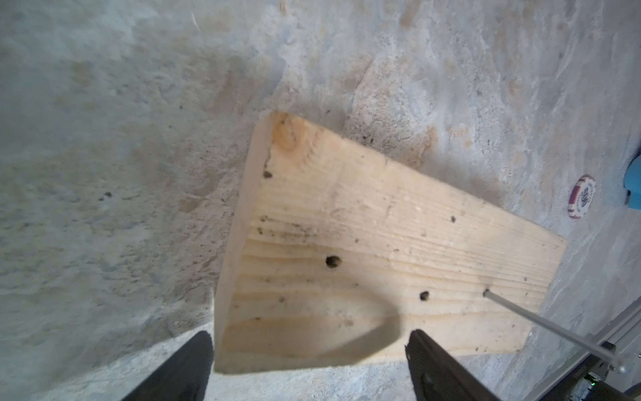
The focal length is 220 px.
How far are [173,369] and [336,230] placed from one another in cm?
6.7

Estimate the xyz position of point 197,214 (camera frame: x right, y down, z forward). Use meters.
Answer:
(-0.047, 0.002, 0.093)

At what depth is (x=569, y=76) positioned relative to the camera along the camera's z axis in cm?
17.2

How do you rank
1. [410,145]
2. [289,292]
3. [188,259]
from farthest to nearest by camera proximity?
[410,145] > [188,259] > [289,292]

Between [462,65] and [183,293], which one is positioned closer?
[183,293]

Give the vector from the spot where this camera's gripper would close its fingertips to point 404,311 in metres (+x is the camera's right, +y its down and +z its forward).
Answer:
(0.040, -0.010, 0.000)

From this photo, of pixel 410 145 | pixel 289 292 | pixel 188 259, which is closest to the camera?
pixel 289 292

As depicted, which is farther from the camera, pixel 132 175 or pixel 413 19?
pixel 413 19

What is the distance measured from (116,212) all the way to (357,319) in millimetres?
97

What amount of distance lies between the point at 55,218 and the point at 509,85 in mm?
245

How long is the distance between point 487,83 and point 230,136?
0.524 ft

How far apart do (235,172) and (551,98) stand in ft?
0.771

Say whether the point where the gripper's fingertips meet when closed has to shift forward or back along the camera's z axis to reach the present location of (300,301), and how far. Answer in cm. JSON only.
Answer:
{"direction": "back", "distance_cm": 2.2}

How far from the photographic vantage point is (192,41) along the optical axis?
80 millimetres

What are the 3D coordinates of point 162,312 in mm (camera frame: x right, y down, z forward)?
(-63, 41, 95)

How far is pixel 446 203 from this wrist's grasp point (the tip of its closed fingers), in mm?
79

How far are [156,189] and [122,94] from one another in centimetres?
3.1

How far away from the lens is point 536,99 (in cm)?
16.3

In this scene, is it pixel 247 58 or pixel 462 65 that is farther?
pixel 462 65

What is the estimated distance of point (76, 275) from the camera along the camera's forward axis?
0.082 meters

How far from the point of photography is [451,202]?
0.097 meters

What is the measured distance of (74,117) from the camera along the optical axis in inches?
2.87

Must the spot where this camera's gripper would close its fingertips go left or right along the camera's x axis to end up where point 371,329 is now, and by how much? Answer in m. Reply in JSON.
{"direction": "right", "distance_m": 0.024}

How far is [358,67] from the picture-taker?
0.106 meters

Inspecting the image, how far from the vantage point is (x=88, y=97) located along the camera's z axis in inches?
2.88

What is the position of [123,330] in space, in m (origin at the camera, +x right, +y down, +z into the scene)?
(-0.076, 0.046, 0.091)

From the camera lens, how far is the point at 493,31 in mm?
134
